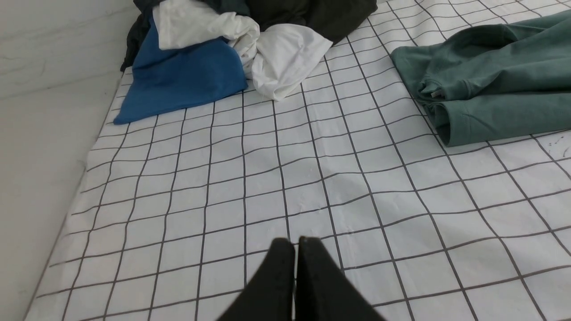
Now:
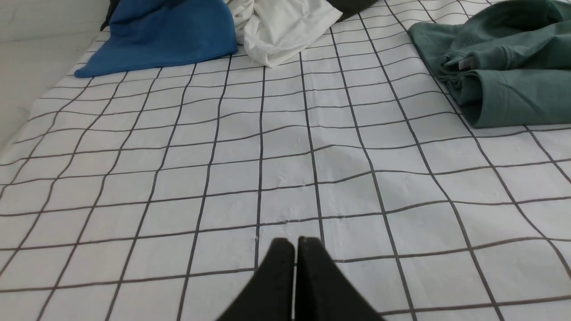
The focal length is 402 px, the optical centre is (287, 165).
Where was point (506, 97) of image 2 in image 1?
[468, 124]
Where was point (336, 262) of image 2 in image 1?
[350, 268]
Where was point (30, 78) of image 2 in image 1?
[77, 129]
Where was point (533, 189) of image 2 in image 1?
[492, 197]
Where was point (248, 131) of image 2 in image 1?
[269, 165]
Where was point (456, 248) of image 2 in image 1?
[435, 250]
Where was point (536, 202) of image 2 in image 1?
[494, 207]
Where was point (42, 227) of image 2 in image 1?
[127, 262]
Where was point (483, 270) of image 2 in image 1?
[454, 265]
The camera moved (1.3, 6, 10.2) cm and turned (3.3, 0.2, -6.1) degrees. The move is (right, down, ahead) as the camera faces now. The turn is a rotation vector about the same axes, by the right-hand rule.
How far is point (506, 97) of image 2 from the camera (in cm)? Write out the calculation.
Same point in image 1: (468, 124)
Lens distortion: small
Corrected for the turn = (468, 124) rotated by (-3.3, -0.2, 6.1) degrees = (468, 167)
Parallax in y = 167 − 97 = 70 px
Pixels from centre = 167 − 165 = 2 px
Depth = (focal length × move down − pixels from centre × move ahead) ÷ parallax = (402 × 6 − 2 × 10.2) ÷ 70 = (2412 − 20.4) ÷ 70 = 2391.6 ÷ 70 = 34.2 cm
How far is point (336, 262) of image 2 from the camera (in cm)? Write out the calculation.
Same point in image 1: (350, 268)
Lens distortion: small
Corrected for the turn = (350, 268) rotated by (-3.3, -0.2, 6.1) degrees = (337, 299)
Parallax in y = 299 − 262 = 37 px
Pixels from centre = 299 − 165 = 134 px
Depth = (focal length × move down − pixels from centre × move ahead) ÷ parallax = (402 × 6 − 134 × 10.2) ÷ 37 = (2412 − 1366.8) ÷ 37 = 1045.2 ÷ 37 = 28.2 cm
